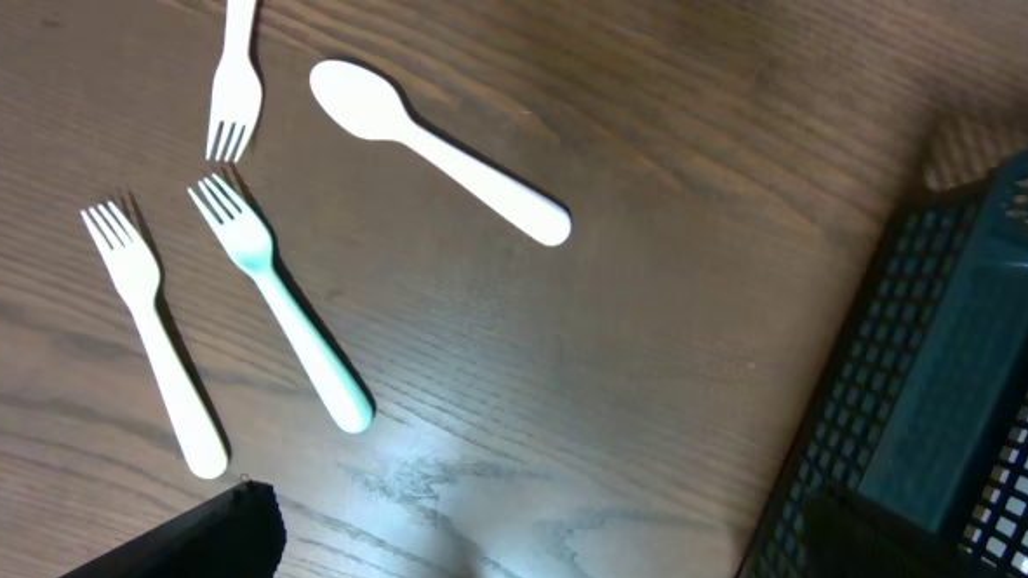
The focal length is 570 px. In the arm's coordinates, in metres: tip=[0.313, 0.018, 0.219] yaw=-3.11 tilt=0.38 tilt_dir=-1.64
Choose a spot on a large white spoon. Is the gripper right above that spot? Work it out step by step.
Large white spoon: pixel (355, 94)
Where the gripper would land: (516, 343)
Offset right in the image ≈ -0.090 m
Offset up in the image ≈ 0.136 m
Image right, in the arm's axes = (cos(yaw), sin(yaw)) = (cos(-3.11), sin(-3.11)) = (-1.000, -0.032)
Image up, in the arm's axes = (-sin(yaw), cos(yaw)) = (0.032, -1.000)
Move = offset right * image right + offset up * image up = -0.090 * (-1.000, -0.032) + 0.136 * (0.032, -1.000) = (0.094, -0.133) m
New position = tip + move = (0.313, 0.018) + (0.094, -0.133) = (0.407, -0.115) m
Distance to move = sqrt(0.094^2 + (-0.133)^2) = 0.163 m
Lined up (within 0.02 m)? 0.163 >= 0.02, so no
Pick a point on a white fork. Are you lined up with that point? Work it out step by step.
White fork: pixel (124, 251)
Where the gripper would land: (516, 343)
Offset right in the image ≈ -0.221 m
Offset up in the image ≈ 0.050 m
Image right, in the arm's axes = (cos(yaw), sin(yaw)) = (cos(-3.11), sin(-3.11)) = (-1.000, -0.032)
Image up, in the arm's axes = (-sin(yaw), cos(yaw)) = (0.032, -1.000)
Move = offset right * image right + offset up * image up = -0.221 * (-1.000, -0.032) + 0.050 * (0.032, -1.000) = (0.223, -0.043) m
New position = tip + move = (0.313, 0.018) + (0.223, -0.043) = (0.536, -0.025) m
Distance to move = sqrt(0.223^2 + (-0.043)^2) = 0.227 m
Lined up (within 0.02 m)? 0.227 >= 0.02, so no
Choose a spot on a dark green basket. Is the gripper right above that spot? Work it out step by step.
Dark green basket: pixel (943, 427)
Where the gripper would land: (516, 343)
Offset right in the image ≈ 0.250 m
Offset up in the image ≈ -0.046 m
Image right, in the arm's axes = (cos(yaw), sin(yaw)) = (cos(-3.11), sin(-3.11)) = (-1.000, -0.032)
Image up, in the arm's axes = (-sin(yaw), cos(yaw)) = (0.032, -1.000)
Move = offset right * image right + offset up * image up = 0.250 * (-1.000, -0.032) + (-0.046) * (0.032, -1.000) = (-0.251, 0.038) m
New position = tip + move = (0.313, 0.018) + (-0.251, 0.038) = (0.062, 0.056) m
Distance to move = sqrt((-0.251)^2 + 0.038^2) = 0.254 m
Lined up (within 0.02 m)? 0.254 >= 0.02, so no
